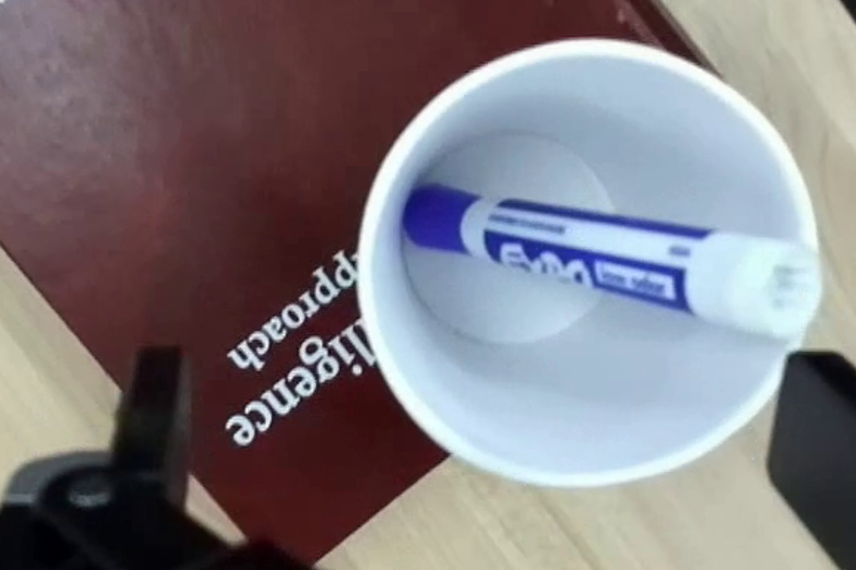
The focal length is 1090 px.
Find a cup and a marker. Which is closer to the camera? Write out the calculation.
Cup: pixel (585, 416), depth ≈ 23.6 cm
Marker: pixel (564, 251), depth ≈ 21.4 cm
Compare the depths: 21.4 < 23.6
Answer: marker
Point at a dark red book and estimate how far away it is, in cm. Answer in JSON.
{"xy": [156, 67], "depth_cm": 31.9}
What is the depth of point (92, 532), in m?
0.109
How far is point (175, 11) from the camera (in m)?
0.318
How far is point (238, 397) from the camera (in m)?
0.328
